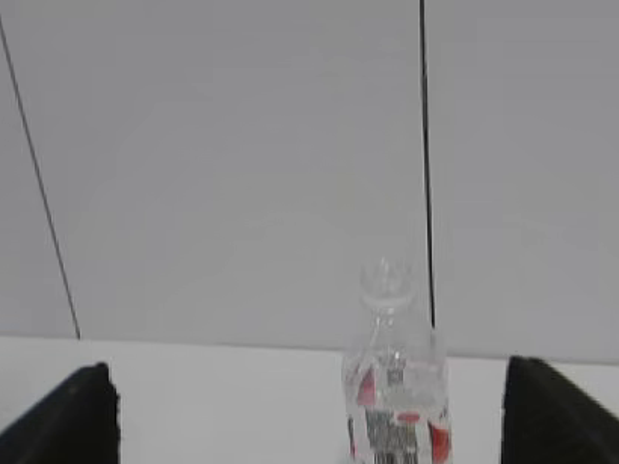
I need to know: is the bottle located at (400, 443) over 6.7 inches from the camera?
Yes
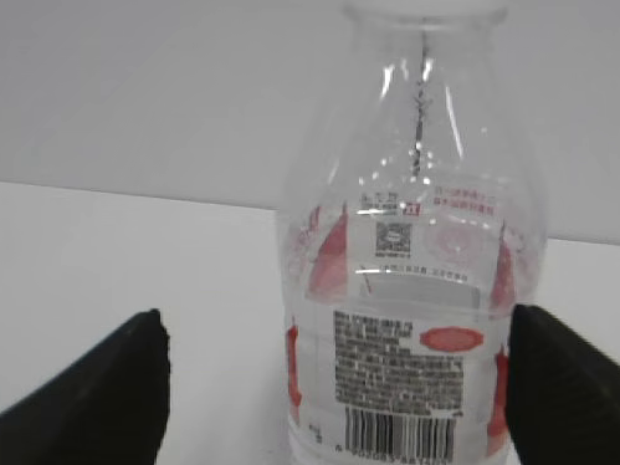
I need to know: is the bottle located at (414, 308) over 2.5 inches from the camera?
Yes
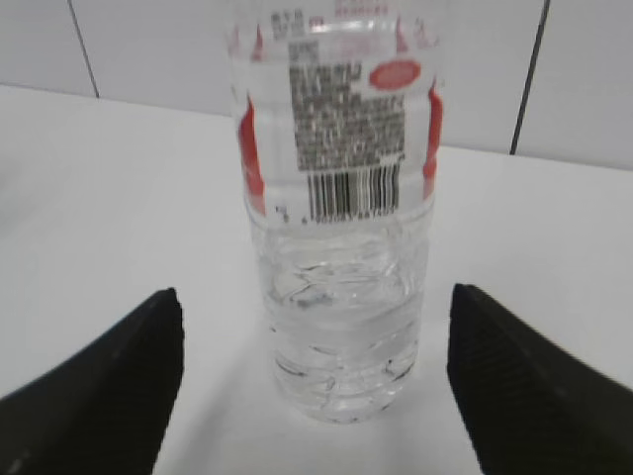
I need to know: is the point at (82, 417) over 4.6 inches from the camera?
No
